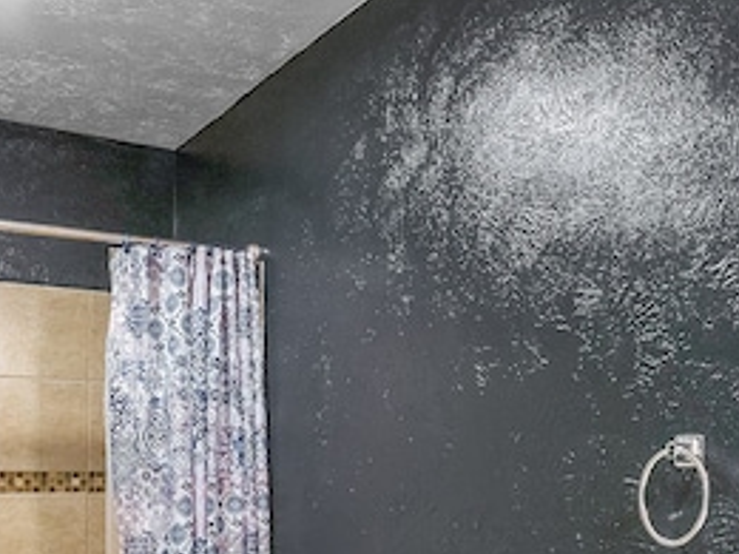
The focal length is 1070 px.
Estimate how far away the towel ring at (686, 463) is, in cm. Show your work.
Opposite edges: (677, 434), (677, 549)
Real span ≈ 17.2 cm
Span in the image = 549 - 434 = 115 px
Depth = focal length * real span / span in the image = 1070 * 17.2 / 115 = 160.0 cm
